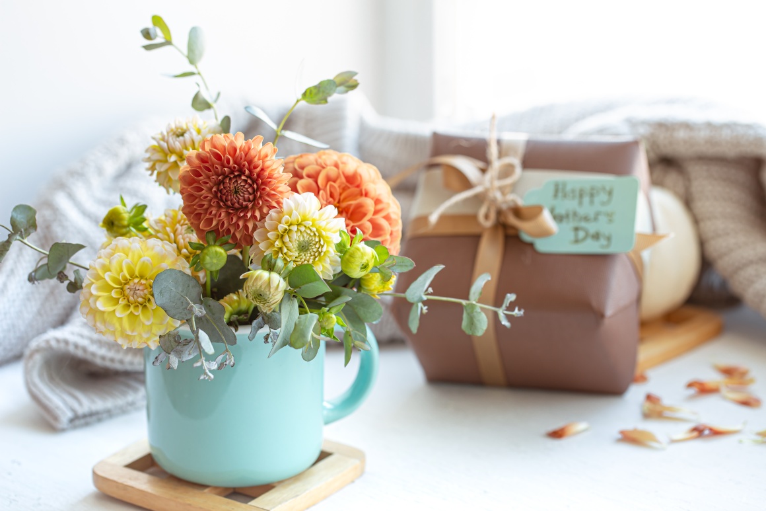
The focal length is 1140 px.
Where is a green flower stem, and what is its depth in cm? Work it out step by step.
Pixel: (455, 301)
Opposite edges: (379, 293), (520, 311)
Size in the image = √((520 - 379)² + (311 - 293)²) = 142 px
Actual size ≈ 7.3 cm
Distance from the camera = focal length · actual size / size in the image = 1140 · 7.3 / 142 = 58.6 cm
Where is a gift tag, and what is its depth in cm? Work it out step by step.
Pixel: (588, 214)
Opposite edges: (521, 234), (634, 211)
Size in the image = √((634 - 521)² + (234 - 211)²) = 115 px
Actual size ≈ 7.6 cm
Distance from the camera = focal length · actual size / size in the image = 1140 · 7.6 / 115 = 75.3 cm
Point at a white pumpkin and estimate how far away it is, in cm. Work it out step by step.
Pixel: (670, 257)
Opposite edges: (664, 314), (675, 196)
Size in the image = √((675 - 664)² + (314 - 196)²) = 119 px
Actual size ≈ 9.0 cm
Distance from the camera = focal length · actual size / size in the image = 1140 · 9.0 / 119 = 86.2 cm
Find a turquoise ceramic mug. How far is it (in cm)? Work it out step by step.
Pixel: (247, 414)
Opposite edges: (148, 435), (372, 385)
Size in the image = √((372 - 148)² + (435 - 385)²) = 230 px
Actual size ≈ 12.3 cm
Distance from the camera = focal length · actual size / size in the image = 1140 · 12.3 / 230 = 61.0 cm
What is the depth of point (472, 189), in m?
0.769
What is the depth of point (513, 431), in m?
0.713
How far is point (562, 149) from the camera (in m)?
0.783
